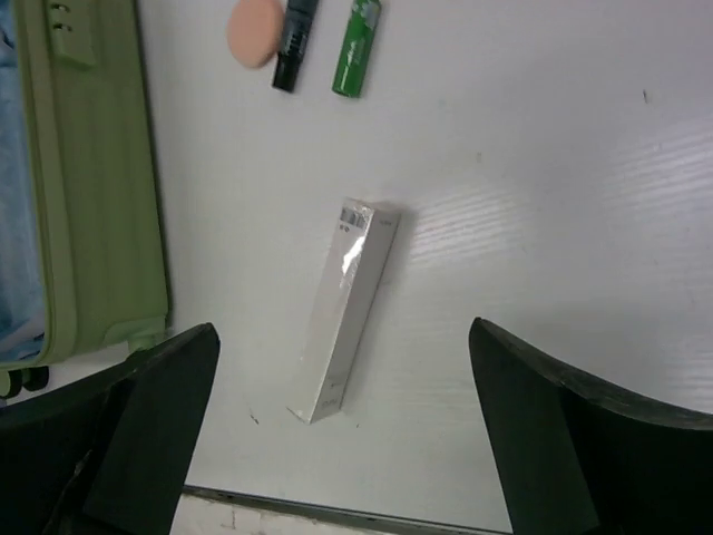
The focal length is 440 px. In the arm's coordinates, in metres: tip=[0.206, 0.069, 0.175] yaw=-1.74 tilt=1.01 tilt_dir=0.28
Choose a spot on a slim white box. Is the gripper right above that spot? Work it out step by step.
Slim white box: pixel (364, 231)
Where the gripper would land: (491, 298)
Gap right in the image ≈ -0.074 m
Gap up in the image ≈ 0.044 m
Image right, in the arm's axes = (cos(yaw), sin(yaw)) = (cos(-1.74), sin(-1.74)) = (-0.168, -0.986)
Image up, in the arm's axes = (-sin(yaw), cos(yaw)) = (0.986, -0.168)
Move = gap right * image right + gap up * image up = -0.074 * (-0.168, -0.986) + 0.044 * (0.986, -0.168) = (0.056, 0.066) m
New position = tip + move = (0.206, 0.069) + (0.056, 0.066) = (0.262, 0.135) m
Distance to move = sqrt(0.056^2 + 0.066^2) = 0.087 m
Lined up (within 0.02 m)? 0.087 >= 0.02, so no
